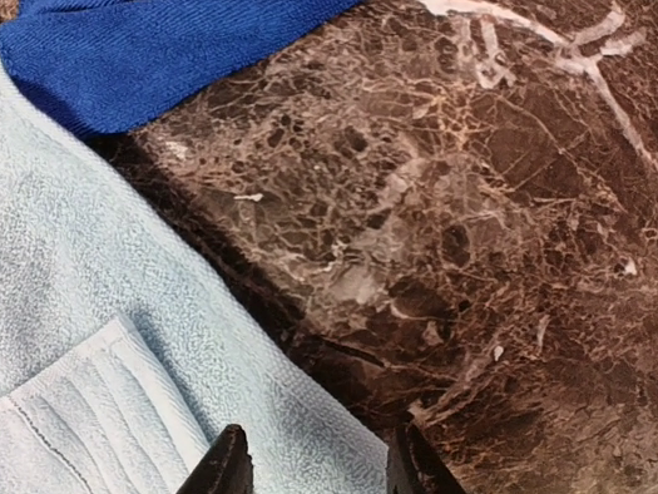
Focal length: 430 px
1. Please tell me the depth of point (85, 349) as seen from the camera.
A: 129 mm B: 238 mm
A
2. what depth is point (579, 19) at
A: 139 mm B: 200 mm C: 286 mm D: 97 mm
D
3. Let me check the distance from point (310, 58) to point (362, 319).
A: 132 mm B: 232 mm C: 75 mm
C
